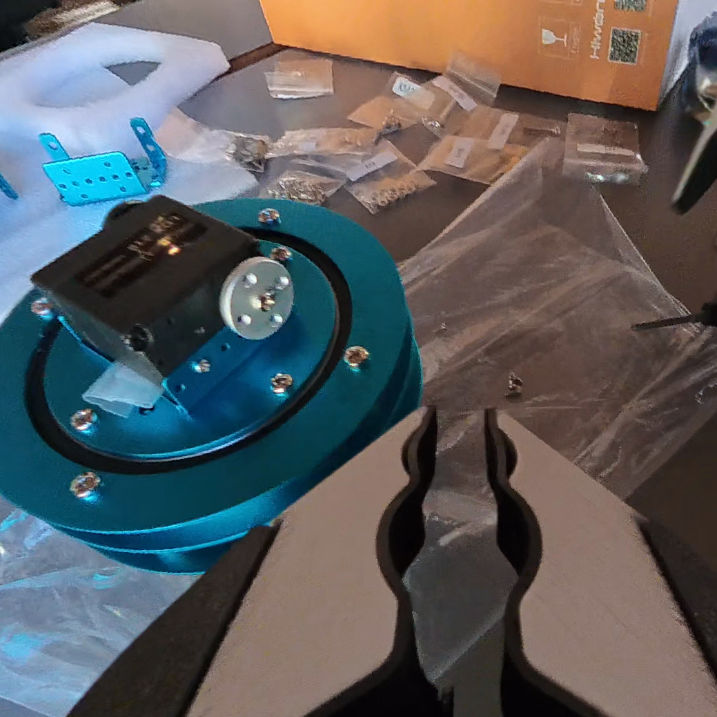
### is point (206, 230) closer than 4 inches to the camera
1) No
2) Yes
1

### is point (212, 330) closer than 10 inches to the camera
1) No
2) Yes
2

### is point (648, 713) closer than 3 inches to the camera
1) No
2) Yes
2

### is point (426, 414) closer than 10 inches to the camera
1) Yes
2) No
1

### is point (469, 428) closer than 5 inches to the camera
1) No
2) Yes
1

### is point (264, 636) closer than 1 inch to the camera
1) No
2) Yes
1

